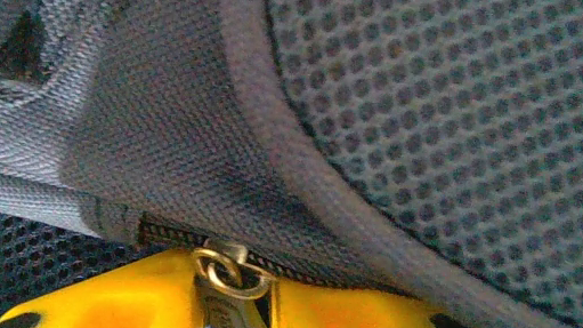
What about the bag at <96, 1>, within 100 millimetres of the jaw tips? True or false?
true
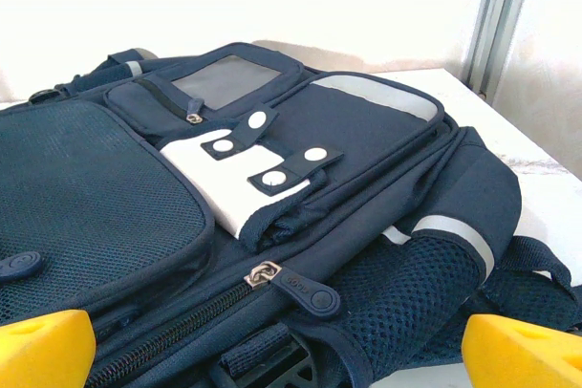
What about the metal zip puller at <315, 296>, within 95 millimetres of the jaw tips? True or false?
true
